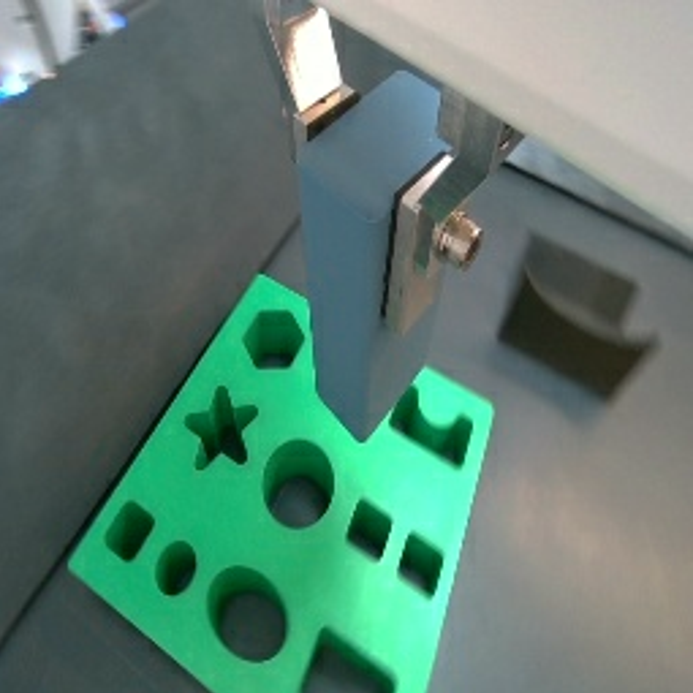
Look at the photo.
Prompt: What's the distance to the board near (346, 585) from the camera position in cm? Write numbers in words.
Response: twenty-eight centimetres

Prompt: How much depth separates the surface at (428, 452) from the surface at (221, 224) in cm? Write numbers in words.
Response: ten centimetres

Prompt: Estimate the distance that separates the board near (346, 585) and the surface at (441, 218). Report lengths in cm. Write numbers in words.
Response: twenty-two centimetres

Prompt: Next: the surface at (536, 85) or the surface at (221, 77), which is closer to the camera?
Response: the surface at (536, 85)

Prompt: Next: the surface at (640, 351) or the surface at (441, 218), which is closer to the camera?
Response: the surface at (441, 218)

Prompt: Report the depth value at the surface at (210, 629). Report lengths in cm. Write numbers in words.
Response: twenty-six centimetres

